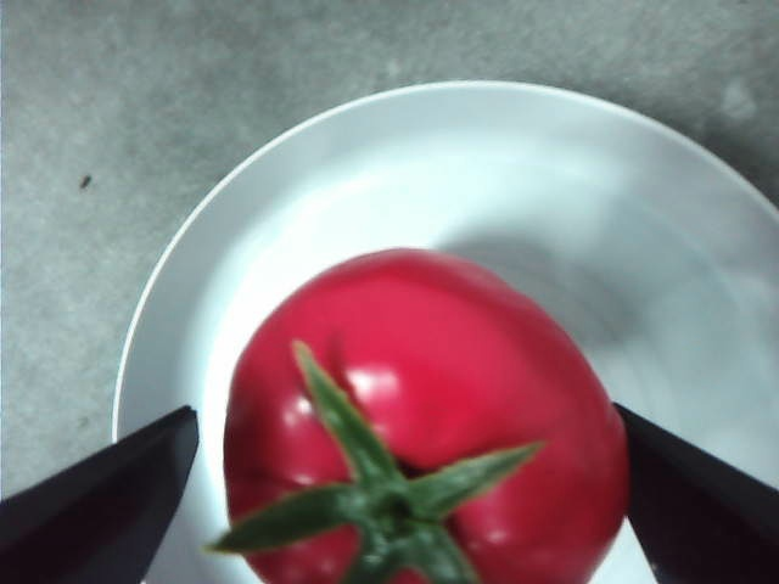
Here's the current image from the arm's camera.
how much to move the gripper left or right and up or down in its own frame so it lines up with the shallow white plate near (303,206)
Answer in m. left 0.028 m, then up 0.039 m
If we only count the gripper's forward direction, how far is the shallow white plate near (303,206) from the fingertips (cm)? 4.7 cm
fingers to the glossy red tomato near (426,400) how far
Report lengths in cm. 4.1 cm
